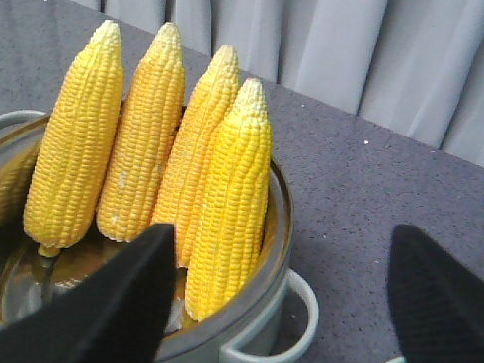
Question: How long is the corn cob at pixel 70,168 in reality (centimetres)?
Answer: 19cm

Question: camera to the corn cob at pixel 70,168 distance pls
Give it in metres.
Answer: 0.37m

